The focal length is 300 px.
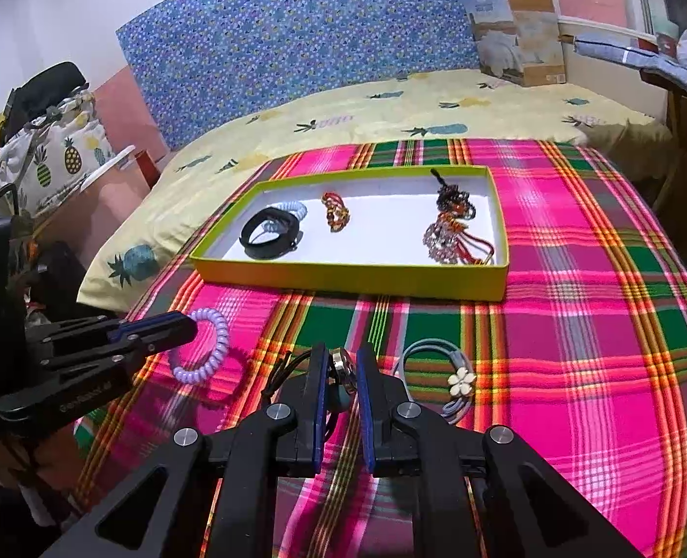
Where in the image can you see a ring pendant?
[343,373]

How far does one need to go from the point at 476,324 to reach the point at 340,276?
0.101 m

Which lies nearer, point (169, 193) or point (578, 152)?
point (578, 152)

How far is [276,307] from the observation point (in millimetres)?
239

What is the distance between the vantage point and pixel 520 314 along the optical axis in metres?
0.178

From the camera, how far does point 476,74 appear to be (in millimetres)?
1148

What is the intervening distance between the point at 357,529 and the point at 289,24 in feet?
5.238

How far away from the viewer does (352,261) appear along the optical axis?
25.6 centimetres

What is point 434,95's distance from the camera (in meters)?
0.945

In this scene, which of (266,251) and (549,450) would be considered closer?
(549,450)

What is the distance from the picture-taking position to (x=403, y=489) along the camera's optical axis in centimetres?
12.4

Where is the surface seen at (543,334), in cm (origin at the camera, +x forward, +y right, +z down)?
(16.3, 13.0, 3.6)

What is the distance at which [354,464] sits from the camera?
5.51 inches

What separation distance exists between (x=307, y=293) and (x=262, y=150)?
749mm

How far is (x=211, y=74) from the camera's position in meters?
1.104

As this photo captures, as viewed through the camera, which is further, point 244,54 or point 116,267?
point 244,54

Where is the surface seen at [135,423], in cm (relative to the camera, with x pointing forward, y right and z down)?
(17.9, -16.8, 11.7)

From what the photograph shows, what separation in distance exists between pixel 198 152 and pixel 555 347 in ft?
4.376
